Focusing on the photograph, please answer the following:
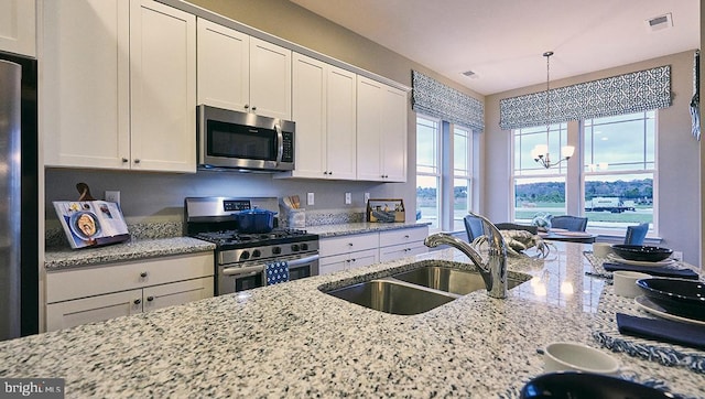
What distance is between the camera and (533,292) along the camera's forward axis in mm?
1156

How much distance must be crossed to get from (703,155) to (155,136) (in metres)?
3.40

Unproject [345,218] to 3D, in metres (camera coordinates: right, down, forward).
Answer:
(-0.08, 0.21, 3.81)

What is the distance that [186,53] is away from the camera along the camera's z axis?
2354 mm

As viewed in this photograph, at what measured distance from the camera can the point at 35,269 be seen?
163 cm

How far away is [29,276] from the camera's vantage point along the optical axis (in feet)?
5.32

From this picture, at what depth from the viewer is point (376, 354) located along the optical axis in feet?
2.28

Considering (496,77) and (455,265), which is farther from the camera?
(496,77)

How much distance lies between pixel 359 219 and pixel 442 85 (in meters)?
2.39

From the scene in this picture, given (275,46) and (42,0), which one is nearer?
(42,0)

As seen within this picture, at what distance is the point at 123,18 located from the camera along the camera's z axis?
209 cm

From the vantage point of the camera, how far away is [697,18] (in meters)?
3.32

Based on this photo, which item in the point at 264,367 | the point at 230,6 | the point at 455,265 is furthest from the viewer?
the point at 230,6

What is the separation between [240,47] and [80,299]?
1.92m

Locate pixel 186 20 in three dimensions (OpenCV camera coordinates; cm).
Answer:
(-112, -121, 235)

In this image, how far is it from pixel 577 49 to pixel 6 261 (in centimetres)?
525

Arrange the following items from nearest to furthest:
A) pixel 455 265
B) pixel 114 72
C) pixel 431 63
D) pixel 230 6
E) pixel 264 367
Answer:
pixel 264 367, pixel 455 265, pixel 114 72, pixel 230 6, pixel 431 63

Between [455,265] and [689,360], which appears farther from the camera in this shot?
[455,265]

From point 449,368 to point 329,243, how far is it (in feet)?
7.29

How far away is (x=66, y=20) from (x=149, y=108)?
574mm

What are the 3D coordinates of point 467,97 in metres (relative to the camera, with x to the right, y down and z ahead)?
(1.80, -1.60, 5.46)

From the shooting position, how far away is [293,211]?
3129 mm

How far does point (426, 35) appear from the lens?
377 cm
